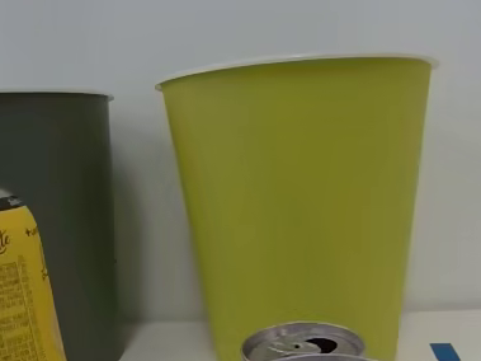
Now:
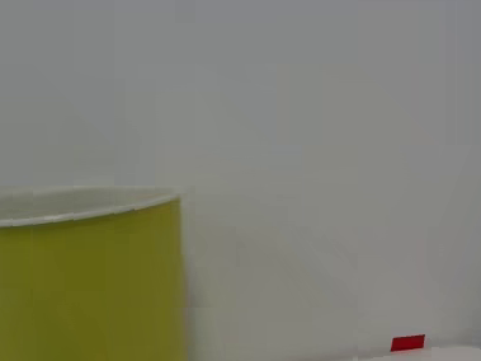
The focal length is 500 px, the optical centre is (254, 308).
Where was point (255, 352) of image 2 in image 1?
[464, 285]
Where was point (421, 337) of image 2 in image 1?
out of view
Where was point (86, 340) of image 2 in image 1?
[325, 211]
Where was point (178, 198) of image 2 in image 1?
[430, 64]
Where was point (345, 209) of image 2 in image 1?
out of view
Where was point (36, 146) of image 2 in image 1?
[258, 37]
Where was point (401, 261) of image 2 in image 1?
out of view
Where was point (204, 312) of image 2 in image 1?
[413, 232]
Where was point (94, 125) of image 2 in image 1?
[320, 12]
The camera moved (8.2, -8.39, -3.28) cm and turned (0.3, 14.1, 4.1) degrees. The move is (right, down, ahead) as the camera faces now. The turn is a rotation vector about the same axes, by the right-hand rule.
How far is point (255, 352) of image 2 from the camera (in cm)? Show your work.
Match in image 1: (464, 285)
Lens distortion: small
Without the rotation = (464, 285) rotated by (-0.3, -14.1, -4.1) degrees = (329, 279)
Shift in x = 329 − 255 = 74 px
Pixels from centre = 329 − 254 = 75 px
Depth = (focal length × move right − pixels from centre × move ahead) ÷ shift = (500 × 8.2 − 75 × (-3.28)) ÷ 74 = (4100 − (-246)) ÷ 74 = 4346 ÷ 74 = 58.7 cm
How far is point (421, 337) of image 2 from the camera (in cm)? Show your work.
Match in image 1: out of view, so can't triangulate
Depth ≈ 62.2 cm
